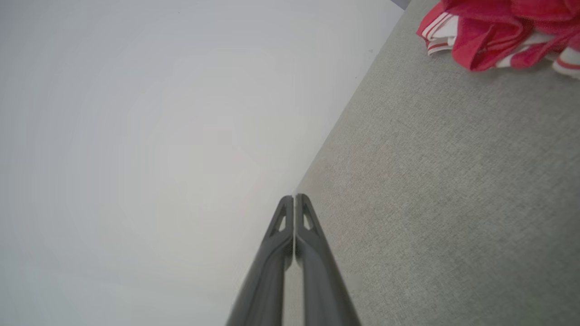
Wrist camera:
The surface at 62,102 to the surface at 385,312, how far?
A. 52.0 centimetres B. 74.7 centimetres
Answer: B
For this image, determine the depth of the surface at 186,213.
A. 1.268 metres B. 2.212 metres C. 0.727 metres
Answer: C
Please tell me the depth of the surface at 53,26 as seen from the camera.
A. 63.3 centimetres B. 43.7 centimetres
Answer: B
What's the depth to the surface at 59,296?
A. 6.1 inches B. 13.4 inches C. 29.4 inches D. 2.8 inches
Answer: C
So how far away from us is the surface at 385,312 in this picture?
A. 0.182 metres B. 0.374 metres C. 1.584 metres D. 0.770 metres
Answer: A
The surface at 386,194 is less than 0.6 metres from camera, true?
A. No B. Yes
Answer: B
